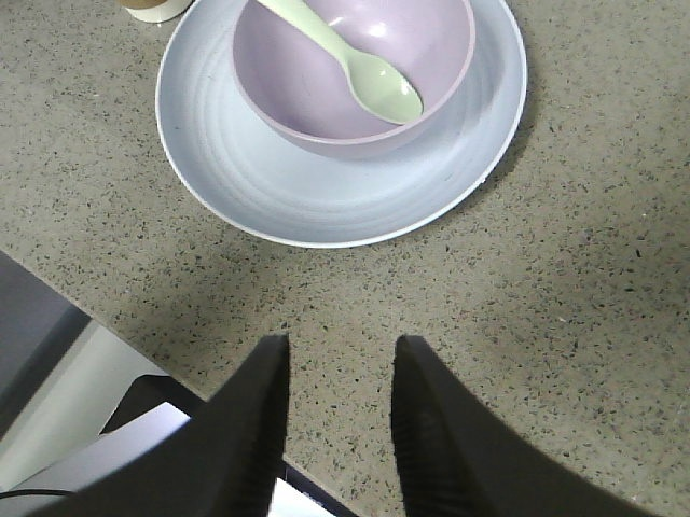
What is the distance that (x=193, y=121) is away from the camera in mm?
326

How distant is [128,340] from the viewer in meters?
0.300

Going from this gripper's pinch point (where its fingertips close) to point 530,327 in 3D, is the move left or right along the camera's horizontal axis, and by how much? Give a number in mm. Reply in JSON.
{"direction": "right", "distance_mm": 94}

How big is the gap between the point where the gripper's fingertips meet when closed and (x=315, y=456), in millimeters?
163

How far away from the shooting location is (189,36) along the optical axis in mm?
339

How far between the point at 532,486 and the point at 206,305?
0.839 ft

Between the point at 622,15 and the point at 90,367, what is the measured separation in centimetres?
116.6

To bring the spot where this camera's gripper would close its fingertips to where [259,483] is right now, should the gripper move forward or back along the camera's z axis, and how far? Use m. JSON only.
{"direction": "back", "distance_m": 0.040}

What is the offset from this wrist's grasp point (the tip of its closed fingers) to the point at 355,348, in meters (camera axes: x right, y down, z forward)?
(0.005, 0.026, 0.159)

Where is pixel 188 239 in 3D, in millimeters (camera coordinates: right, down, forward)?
(-94, -2, 316)

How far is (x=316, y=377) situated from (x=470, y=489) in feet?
0.719

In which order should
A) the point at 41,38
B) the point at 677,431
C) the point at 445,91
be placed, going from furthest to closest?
the point at 41,38 > the point at 445,91 > the point at 677,431

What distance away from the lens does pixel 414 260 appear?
29.2 cm

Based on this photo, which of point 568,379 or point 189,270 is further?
point 189,270

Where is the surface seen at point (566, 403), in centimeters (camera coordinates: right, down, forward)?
(10.6, 7.7, 25.8)

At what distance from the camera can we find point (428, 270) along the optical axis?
0.289m

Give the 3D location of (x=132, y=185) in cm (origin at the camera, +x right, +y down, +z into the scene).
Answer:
(-13.4, -3.6, 33.5)

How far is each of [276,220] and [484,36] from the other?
0.165 metres

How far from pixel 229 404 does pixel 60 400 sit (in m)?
1.246

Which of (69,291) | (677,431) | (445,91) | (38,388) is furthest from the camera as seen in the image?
(38,388)

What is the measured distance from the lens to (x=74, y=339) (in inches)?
46.43

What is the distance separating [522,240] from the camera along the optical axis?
11.37 inches

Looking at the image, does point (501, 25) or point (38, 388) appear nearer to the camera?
point (501, 25)

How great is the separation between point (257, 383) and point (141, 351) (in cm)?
23.0

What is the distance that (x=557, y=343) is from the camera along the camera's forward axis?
0.268 metres

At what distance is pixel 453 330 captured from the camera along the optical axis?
0.276 meters
